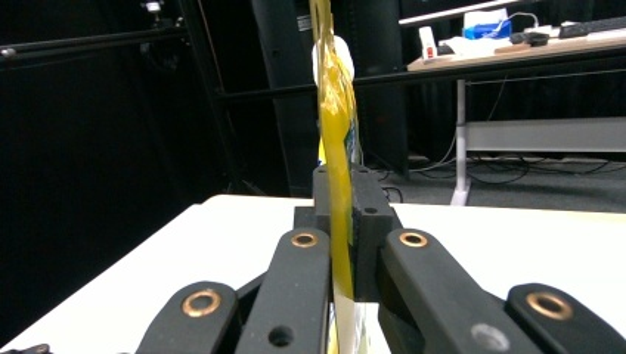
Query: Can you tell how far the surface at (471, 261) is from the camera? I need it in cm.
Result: The camera is 36.8 cm from the surface at (471, 261).
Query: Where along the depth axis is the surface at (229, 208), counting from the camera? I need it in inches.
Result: 24.3 in, roughly.
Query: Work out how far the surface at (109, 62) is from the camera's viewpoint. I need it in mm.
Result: The camera is 1123 mm from the surface at (109, 62).
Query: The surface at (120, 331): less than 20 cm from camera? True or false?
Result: false
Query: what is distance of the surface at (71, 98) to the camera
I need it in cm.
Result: Estimated at 100.9 cm.
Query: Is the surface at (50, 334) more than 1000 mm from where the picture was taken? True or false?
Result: false
